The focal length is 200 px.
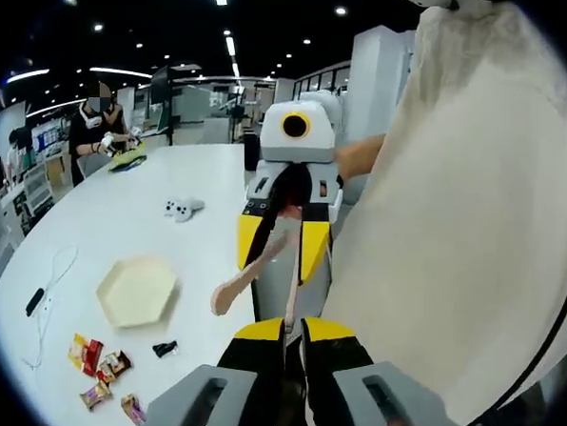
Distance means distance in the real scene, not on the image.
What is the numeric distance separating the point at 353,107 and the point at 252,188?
105.77 inches

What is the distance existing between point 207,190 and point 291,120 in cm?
72.8

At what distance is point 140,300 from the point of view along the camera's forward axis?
32.5cm

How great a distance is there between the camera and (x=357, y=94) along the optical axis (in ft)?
7.170

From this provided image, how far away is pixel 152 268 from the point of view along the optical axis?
40.6 cm

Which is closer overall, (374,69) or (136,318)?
(136,318)

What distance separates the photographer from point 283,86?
17.232ft

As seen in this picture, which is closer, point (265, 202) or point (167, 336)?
point (265, 202)

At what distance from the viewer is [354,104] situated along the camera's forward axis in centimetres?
227.1

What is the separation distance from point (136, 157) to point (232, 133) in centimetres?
372.7

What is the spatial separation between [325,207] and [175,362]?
1.154 feet

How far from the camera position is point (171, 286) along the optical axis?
1.188ft

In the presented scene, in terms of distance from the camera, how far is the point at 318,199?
0.174m

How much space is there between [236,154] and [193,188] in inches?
24.68

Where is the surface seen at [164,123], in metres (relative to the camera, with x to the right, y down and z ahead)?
(-1.159, -0.879, 1.573)

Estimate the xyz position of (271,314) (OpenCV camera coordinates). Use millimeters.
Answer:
(-26, 206, 378)

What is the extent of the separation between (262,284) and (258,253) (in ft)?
1.080

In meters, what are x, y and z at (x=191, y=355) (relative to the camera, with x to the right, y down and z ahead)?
(-0.165, 0.245, 0.262)

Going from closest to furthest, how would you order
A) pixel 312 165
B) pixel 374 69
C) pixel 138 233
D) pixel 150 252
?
pixel 312 165, pixel 150 252, pixel 138 233, pixel 374 69

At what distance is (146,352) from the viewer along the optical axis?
23.7 centimetres

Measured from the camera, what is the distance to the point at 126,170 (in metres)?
1.006

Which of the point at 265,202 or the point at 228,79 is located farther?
the point at 228,79

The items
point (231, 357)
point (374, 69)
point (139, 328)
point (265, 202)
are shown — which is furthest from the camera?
point (374, 69)
